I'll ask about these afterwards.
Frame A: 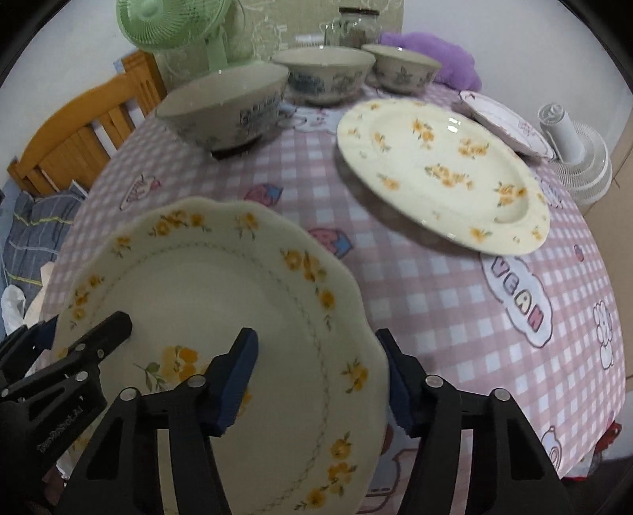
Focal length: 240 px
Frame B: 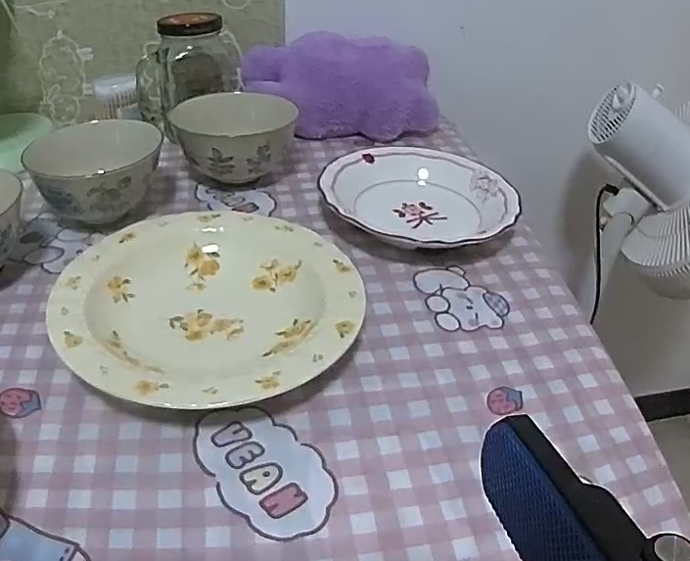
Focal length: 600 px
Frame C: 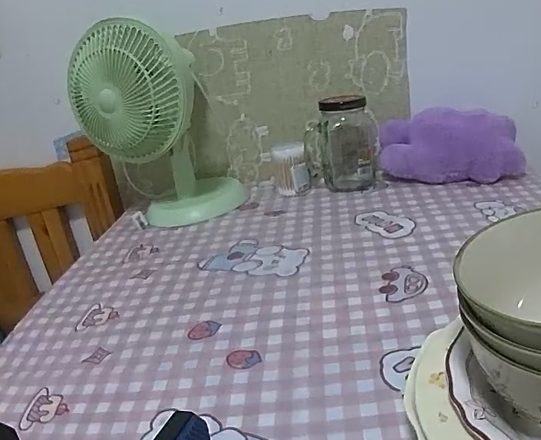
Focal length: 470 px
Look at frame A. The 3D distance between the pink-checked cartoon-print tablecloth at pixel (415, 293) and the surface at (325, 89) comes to 22.9 centimetres.
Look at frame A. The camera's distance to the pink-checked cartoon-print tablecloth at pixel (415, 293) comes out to 14.1 centimetres.
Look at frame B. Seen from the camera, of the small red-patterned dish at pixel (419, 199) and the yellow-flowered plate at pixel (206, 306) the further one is the small red-patterned dish.
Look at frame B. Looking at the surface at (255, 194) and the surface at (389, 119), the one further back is the surface at (389, 119).
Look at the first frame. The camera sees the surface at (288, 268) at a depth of 12.2 centimetres.
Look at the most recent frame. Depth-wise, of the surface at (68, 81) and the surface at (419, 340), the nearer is the surface at (419, 340).
